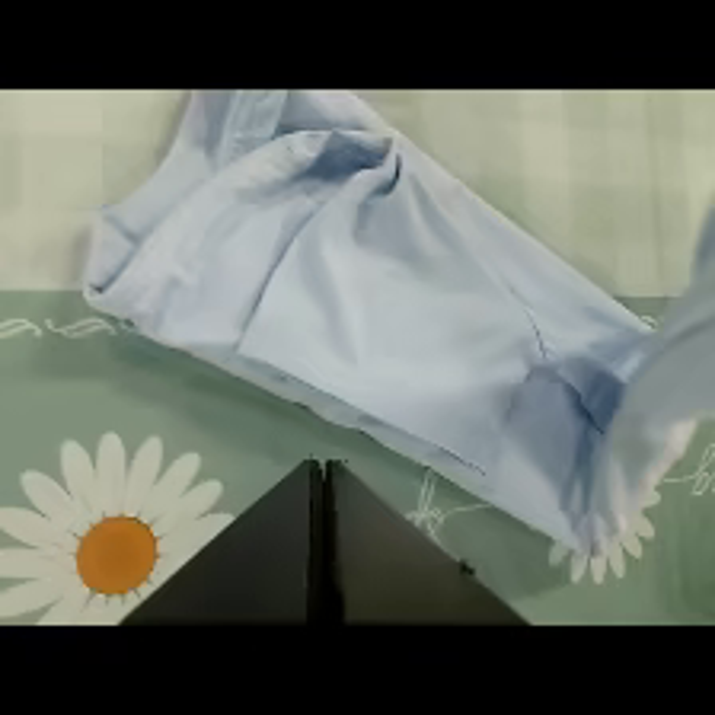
Query: What is the distance between the camera and the point at x=595, y=132, in m? Leave out the unit.
Result: 0.531
Query: I need to know: is the point at x=381, y=422 over 0.2 m from the camera? (Y/N)
Result: Y
Query: camera to the point at x=103, y=528 distance pls
Give it in m. Leave out the unit.
Result: 0.364
Query: Estimate how far from the lens the point at x=276, y=301 is. Give it in m. Leave out the unit.
Result: 0.417
Query: Camera distance of the point at x=355, y=464, in m? Leave out the unit.
Result: 0.428
Query: The point at x=103, y=528 to the point at x=381, y=422, how far, in m? Leave out the unit.
Result: 0.161
Query: camera to the point at x=228, y=113 distance pls
Give it in m. Leave out the unit.
Result: 0.415
